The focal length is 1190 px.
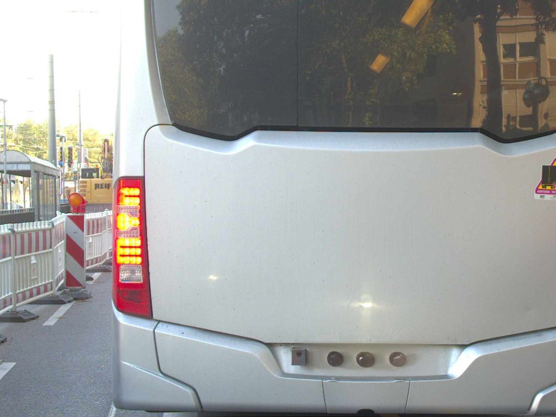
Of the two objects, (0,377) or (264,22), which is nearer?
(264,22)

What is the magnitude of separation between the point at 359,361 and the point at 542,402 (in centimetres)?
92

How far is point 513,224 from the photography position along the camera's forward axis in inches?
224

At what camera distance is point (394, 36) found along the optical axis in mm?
5696

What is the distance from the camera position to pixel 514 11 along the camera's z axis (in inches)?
222

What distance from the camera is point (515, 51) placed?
5.69 metres

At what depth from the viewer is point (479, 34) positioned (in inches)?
225

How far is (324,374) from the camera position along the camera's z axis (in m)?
5.72

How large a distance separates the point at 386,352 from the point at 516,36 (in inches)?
64.6

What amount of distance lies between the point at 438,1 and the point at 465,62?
12.6 inches

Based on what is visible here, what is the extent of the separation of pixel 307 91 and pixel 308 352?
1.24 m

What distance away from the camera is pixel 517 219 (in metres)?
5.70

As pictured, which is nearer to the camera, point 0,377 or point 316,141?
point 316,141

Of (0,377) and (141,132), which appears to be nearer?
(141,132)

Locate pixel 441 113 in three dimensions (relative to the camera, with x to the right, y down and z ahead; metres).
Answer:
(0.78, -0.45, 5.69)

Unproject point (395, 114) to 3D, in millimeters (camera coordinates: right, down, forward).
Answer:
(561, -444, 5666)

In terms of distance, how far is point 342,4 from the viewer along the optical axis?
18.5 ft

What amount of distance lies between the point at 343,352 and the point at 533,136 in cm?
138

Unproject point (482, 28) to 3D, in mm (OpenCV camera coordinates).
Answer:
(983, -863, 5723)

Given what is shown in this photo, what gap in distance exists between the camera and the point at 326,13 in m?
5.69

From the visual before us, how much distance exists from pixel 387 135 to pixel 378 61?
0.36m
